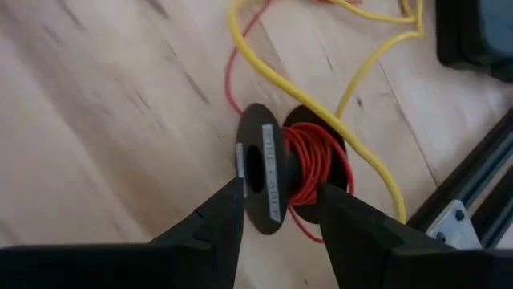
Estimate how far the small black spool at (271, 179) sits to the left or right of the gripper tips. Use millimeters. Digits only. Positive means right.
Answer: -4
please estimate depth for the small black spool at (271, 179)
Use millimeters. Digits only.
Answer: 125
